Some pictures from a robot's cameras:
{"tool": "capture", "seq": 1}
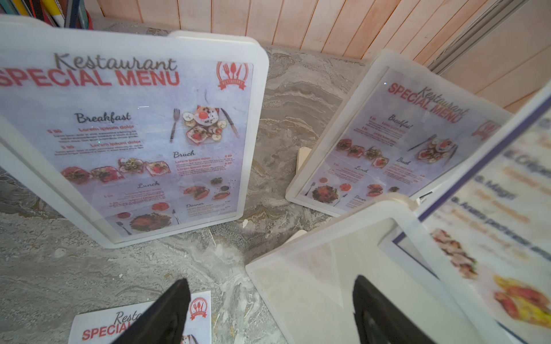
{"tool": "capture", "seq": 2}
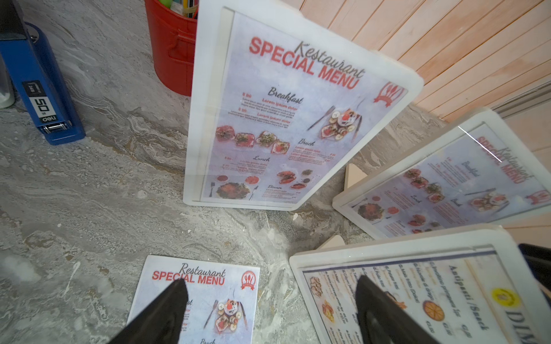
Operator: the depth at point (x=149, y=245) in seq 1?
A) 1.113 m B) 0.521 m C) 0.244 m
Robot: C) 0.244 m
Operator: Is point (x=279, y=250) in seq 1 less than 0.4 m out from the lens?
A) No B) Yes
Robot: B) Yes
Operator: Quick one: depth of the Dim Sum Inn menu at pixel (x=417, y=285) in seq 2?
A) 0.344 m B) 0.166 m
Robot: B) 0.166 m
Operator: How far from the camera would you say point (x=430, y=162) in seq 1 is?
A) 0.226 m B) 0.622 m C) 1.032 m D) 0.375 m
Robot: A) 0.226 m
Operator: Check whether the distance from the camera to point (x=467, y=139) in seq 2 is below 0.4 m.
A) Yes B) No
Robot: A) Yes
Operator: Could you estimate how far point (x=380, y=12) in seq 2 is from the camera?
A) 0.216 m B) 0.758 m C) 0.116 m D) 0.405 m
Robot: D) 0.405 m
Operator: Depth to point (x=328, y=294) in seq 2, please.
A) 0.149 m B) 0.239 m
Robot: B) 0.239 m
